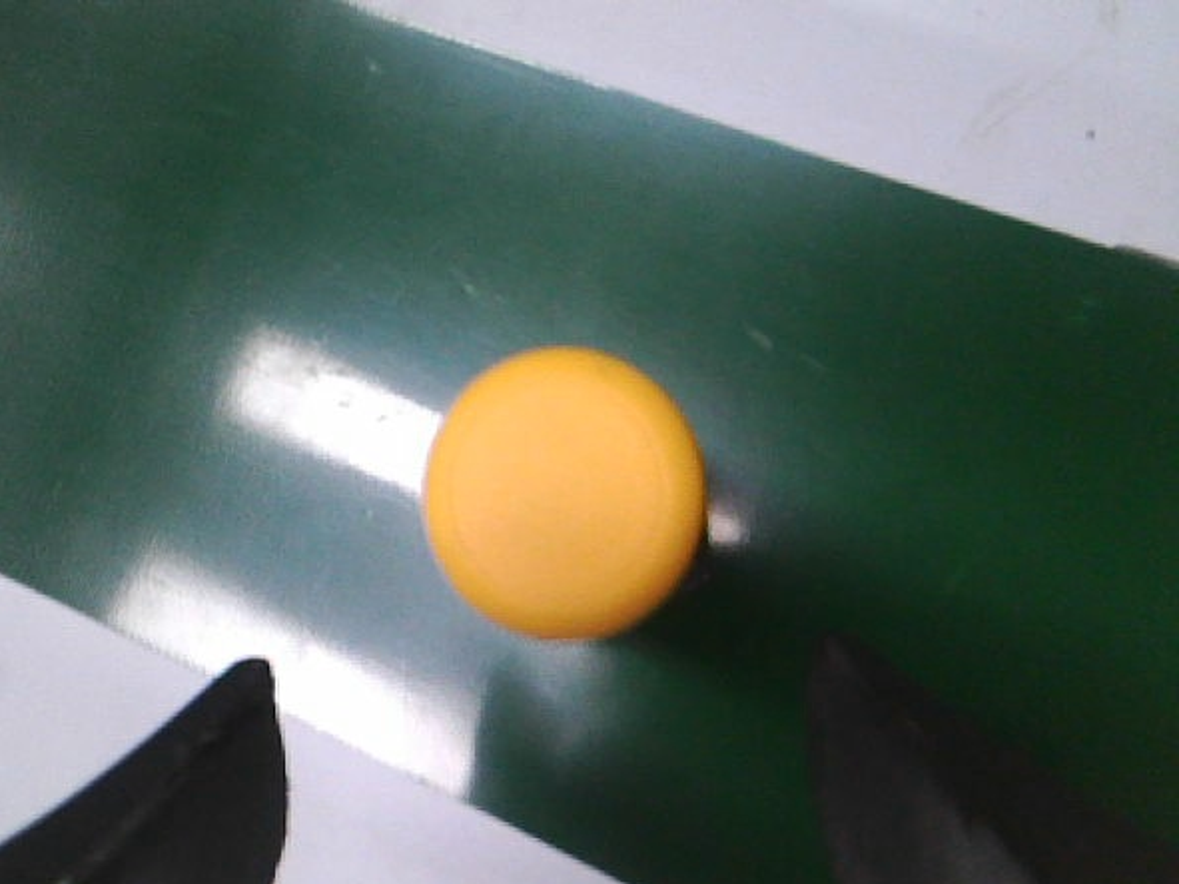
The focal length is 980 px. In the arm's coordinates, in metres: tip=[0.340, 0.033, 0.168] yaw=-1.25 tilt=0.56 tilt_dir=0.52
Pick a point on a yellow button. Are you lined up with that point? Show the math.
Yellow button: at (565, 469)
Where the gripper would land: (609, 693)
Error right in the picture ≈ 0.002 m
Error up in the picture ≈ 0.030 m
Picture right, in the arm's axes = (cos(yaw), sin(yaw)) = (cos(-1.25), sin(-1.25)) = (0.315, -0.949)
Picture up, in the arm's axes = (-sin(yaw), cos(yaw)) = (0.949, 0.315)
Move = error right × picture right + error up × picture up = 0.002 × (0.315, -0.949) + 0.030 × (0.949, 0.315) = (0.029, 0.008) m
Target = tip + move = (0.340, 0.033) + (0.029, 0.008) = (0.369, 0.041) m
Length of the move = √(0.029² + 0.008²) = 0.030 m
Lined up (within 0.02 m)? 0.030 ≥ 0.02, so no
